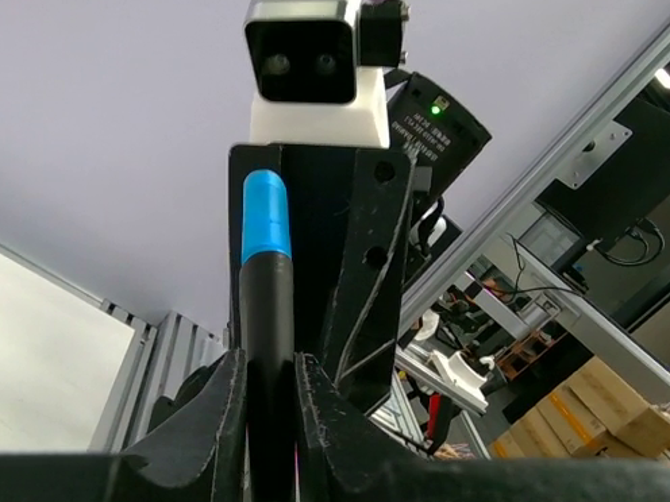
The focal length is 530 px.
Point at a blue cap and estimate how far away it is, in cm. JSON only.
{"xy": [264, 194], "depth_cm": 17.8}
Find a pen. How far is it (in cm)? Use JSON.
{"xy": [268, 261], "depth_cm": 16.0}
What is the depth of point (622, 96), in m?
0.694
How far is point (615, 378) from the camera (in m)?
3.268
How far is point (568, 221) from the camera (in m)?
0.836
